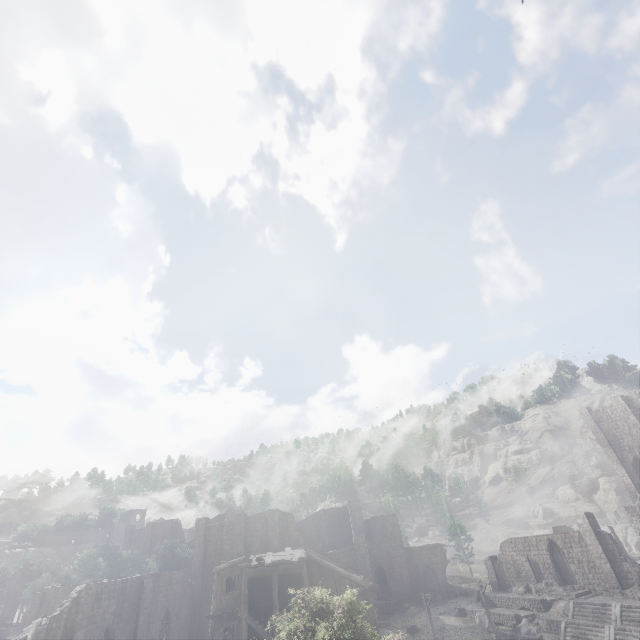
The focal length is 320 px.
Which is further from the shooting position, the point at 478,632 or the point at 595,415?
the point at 595,415

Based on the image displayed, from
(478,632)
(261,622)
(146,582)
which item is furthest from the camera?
(478,632)

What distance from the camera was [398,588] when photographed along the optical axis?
4434 cm

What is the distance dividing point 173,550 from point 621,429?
69.9 metres

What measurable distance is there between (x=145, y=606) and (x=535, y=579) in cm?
3990

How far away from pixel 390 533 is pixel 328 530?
32.4ft

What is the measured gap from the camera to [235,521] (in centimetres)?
3941

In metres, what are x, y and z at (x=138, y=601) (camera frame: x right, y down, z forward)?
(-15.93, 24.70, 28.08)

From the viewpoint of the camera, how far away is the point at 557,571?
33688 millimetres

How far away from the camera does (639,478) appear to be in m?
43.4

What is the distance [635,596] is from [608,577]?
240 centimetres

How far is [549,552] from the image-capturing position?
34.5 m

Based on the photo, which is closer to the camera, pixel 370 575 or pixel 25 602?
pixel 370 575

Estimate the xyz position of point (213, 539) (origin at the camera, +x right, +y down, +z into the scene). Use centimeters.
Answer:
(-1299, 2677, 3903)

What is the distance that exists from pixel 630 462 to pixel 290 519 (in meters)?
47.3

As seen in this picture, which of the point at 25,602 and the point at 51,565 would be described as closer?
the point at 25,602

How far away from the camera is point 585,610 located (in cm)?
2762

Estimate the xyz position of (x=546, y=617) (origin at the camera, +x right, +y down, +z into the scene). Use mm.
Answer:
(20947, 27513, 29594)

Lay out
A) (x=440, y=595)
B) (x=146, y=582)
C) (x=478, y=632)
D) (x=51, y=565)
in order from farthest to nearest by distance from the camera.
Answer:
(x=51, y=565) > (x=440, y=595) > (x=478, y=632) > (x=146, y=582)

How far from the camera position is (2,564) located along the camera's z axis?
6278 centimetres

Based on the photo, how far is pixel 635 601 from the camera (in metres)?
26.4

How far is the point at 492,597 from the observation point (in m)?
35.9

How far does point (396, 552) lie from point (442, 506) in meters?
29.3
